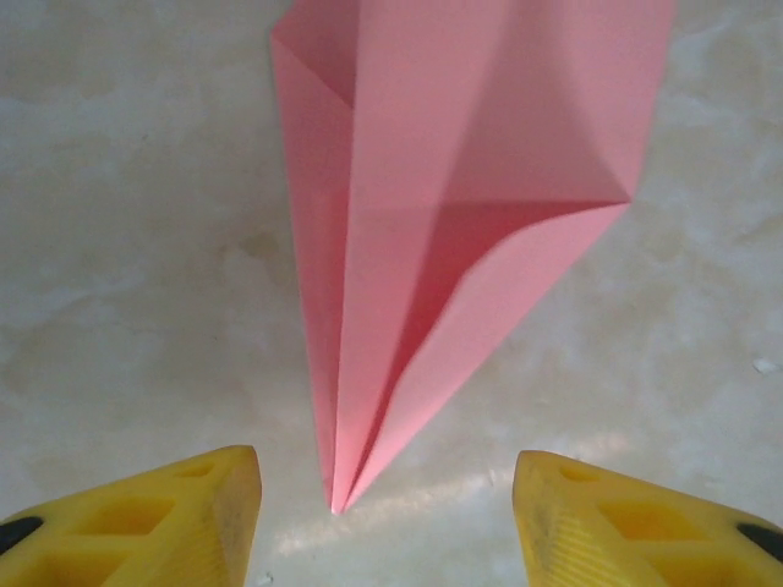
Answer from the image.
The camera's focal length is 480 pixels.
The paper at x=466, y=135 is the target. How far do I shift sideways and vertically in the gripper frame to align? right by 0.023m, up by 0.053m
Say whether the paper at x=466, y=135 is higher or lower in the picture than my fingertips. higher
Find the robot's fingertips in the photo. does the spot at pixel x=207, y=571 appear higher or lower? lower
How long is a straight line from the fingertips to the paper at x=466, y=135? 0.099m
